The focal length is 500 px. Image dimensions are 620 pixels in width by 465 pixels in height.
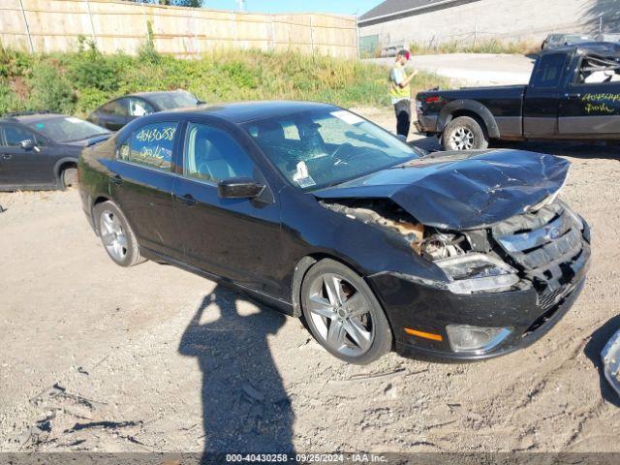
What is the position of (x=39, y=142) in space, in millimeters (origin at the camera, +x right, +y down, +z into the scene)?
(-4916, -1627, 9141)

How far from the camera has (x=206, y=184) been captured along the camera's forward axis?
4.05 metres

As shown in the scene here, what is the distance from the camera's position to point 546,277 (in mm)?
2963

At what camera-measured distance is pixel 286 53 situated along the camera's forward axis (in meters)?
22.9

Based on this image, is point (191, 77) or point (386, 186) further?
point (191, 77)

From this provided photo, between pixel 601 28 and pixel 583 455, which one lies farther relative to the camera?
pixel 601 28

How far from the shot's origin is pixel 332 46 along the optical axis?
26594mm

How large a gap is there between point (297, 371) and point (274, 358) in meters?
0.24

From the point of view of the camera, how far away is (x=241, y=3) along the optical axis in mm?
28781

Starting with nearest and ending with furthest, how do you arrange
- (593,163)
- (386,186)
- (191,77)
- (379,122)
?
(386,186) < (593,163) < (379,122) < (191,77)

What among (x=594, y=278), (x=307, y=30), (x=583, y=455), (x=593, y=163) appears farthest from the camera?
(x=307, y=30)

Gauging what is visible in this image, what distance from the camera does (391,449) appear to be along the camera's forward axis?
2.63 meters

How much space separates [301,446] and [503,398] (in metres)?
1.19

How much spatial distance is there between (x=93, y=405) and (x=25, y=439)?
0.41 m

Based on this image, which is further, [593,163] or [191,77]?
[191,77]

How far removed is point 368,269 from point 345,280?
0.25 metres

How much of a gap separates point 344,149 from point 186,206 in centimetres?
140

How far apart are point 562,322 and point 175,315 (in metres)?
3.02

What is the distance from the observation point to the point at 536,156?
381 cm

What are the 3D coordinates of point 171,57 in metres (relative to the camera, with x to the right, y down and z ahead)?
(-5.58, -7.07, 20.36)

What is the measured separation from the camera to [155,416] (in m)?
3.08

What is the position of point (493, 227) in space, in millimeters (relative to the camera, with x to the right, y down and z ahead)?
(1103, -32, 3025)

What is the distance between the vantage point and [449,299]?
2.77m
